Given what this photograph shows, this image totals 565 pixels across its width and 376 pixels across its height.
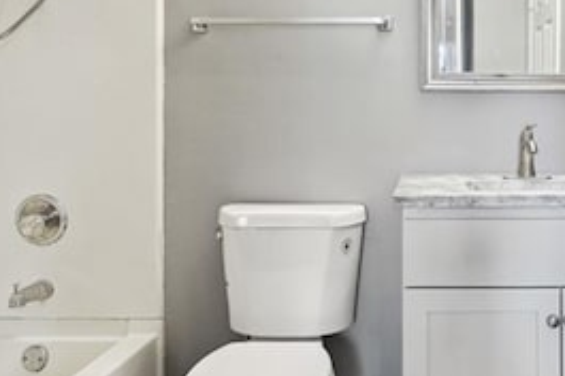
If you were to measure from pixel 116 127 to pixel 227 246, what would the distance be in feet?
1.84

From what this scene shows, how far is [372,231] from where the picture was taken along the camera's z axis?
1.89 m

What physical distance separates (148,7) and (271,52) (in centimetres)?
41

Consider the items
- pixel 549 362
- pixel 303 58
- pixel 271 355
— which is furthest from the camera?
pixel 303 58

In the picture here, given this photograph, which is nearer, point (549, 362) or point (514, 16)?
point (549, 362)

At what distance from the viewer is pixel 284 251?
5.72ft

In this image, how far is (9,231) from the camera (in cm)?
214

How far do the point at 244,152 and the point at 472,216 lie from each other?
87cm

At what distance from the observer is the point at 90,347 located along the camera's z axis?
2085 millimetres

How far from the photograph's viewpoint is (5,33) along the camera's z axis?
2008mm

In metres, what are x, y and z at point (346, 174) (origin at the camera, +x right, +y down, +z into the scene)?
(0.21, -0.05, 1.89)

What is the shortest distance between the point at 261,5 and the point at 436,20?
561mm

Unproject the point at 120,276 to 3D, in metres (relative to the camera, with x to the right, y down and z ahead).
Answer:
(-0.47, 0.27, 2.08)

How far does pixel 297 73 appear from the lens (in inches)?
74.9

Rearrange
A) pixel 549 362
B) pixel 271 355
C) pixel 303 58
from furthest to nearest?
pixel 303 58
pixel 271 355
pixel 549 362

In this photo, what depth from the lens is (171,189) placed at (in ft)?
6.70

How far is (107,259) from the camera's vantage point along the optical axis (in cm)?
209

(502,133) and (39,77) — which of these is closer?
(502,133)

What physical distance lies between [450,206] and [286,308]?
0.63m

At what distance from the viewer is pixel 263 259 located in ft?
5.77

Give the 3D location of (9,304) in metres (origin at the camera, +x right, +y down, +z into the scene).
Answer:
(-0.79, 0.34, 2.12)

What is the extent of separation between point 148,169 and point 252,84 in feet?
1.39

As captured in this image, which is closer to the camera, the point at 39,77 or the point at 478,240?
the point at 478,240
